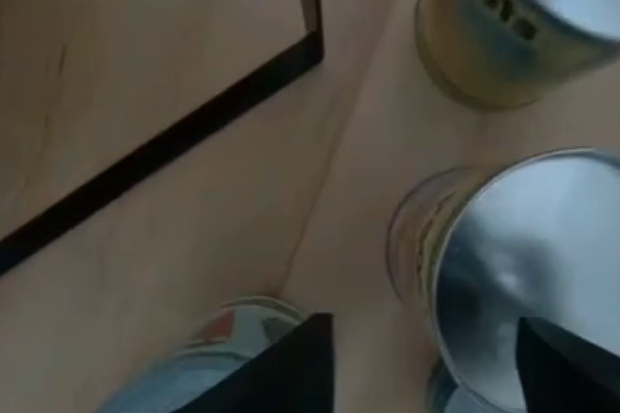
**Question:** From fingertips to the can at (529, 17), what's the distance, in cm?
**Answer:** 7.7 cm

